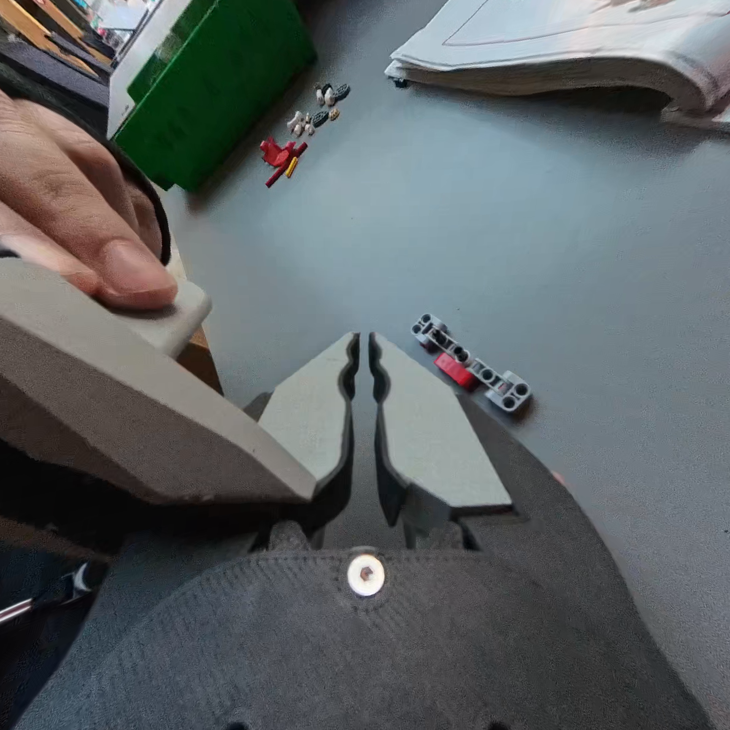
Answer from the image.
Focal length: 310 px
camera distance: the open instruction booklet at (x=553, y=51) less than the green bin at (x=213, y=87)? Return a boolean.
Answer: true
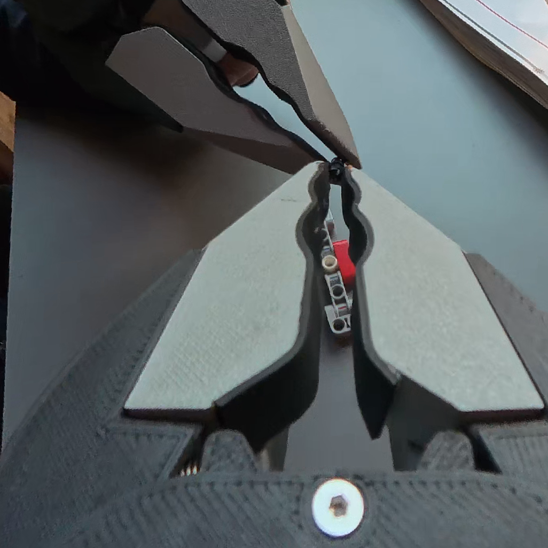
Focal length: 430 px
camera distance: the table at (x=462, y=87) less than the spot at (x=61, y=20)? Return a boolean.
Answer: false
